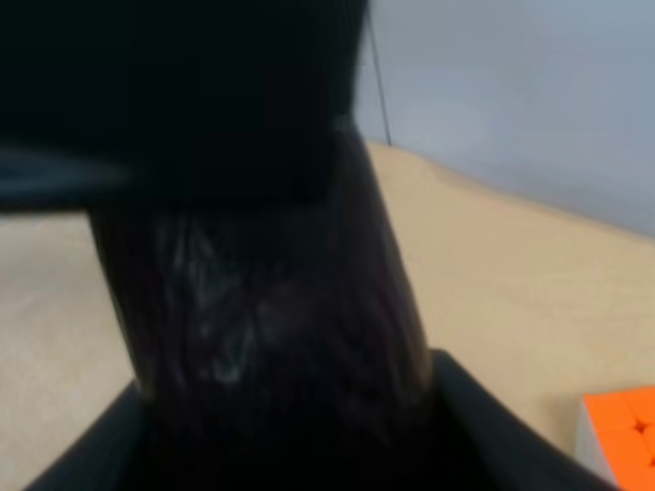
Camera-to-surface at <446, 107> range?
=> 57.2 cm
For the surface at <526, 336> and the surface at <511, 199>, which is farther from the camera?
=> the surface at <511, 199>
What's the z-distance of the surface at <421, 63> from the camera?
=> 56.1 cm
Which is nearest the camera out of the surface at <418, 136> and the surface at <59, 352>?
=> the surface at <59, 352>
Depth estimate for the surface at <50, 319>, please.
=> 49.2 cm
